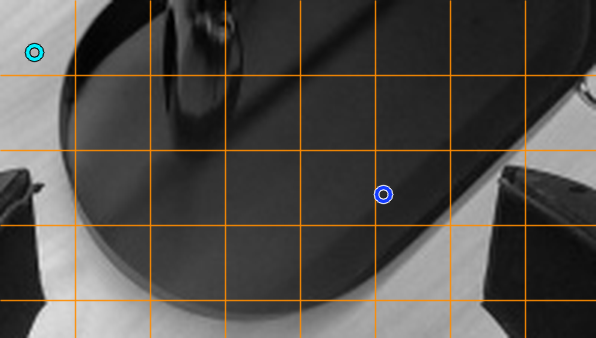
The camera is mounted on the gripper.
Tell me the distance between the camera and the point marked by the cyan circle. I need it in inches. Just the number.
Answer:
10.6
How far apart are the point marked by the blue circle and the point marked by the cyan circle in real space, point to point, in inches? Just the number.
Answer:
6.5
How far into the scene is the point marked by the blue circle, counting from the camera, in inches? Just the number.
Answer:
11.4
